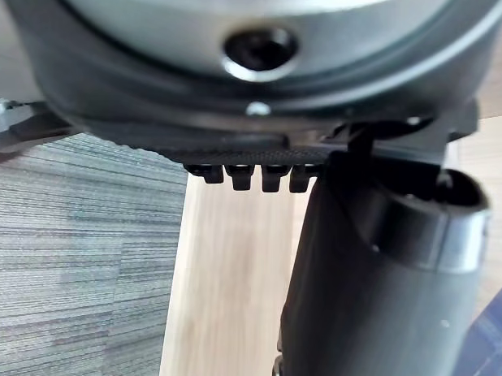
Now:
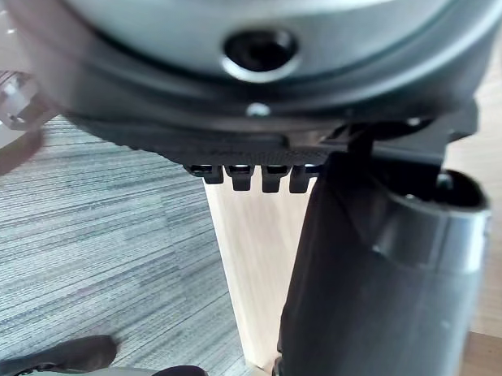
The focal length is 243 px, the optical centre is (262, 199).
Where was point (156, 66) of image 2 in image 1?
on the gripper
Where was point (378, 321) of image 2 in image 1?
moved
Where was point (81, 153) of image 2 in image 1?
[55, 174]
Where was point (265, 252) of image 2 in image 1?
[218, 341]
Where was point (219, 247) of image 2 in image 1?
[168, 318]
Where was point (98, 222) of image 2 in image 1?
[37, 254]
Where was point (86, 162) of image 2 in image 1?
[56, 184]
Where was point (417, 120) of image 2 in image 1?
on the gripper
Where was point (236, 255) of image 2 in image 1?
[182, 337]
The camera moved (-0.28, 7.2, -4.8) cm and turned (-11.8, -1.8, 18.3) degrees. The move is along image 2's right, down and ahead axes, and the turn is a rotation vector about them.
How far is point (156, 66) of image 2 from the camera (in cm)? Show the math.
Same point in image 1: it moves with the camera, so can't triangulate
Estimated depth ≈ 4.4 cm
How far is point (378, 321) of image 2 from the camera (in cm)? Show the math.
Same point in image 1: it moved, so can't triangulate
Estimated depth ≈ 4.6 cm
